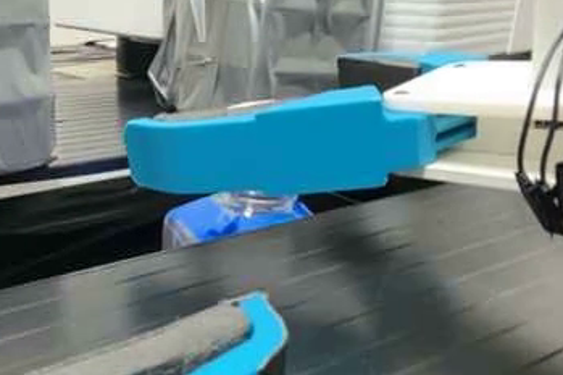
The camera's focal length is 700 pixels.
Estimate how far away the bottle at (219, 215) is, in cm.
35.3
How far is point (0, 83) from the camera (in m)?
0.345
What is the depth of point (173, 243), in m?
0.360
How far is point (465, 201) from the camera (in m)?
0.345
